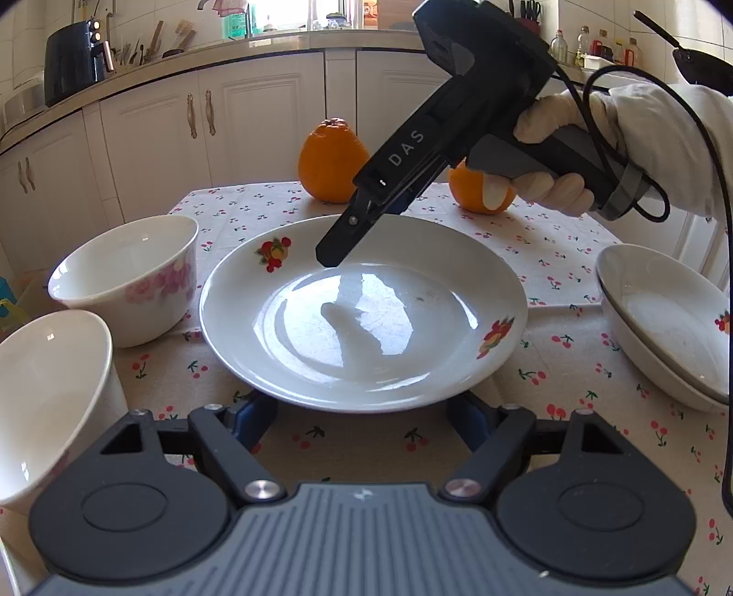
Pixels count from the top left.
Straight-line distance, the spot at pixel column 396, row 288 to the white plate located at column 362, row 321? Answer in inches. About 1.4 inches.
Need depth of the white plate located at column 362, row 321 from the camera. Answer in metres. About 0.191 metres.
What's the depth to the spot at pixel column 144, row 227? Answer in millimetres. About 214 millimetres.
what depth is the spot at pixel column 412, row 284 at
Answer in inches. About 8.5 inches.
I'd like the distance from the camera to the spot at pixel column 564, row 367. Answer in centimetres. About 17.6 centimetres.
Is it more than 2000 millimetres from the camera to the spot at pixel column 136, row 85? No.
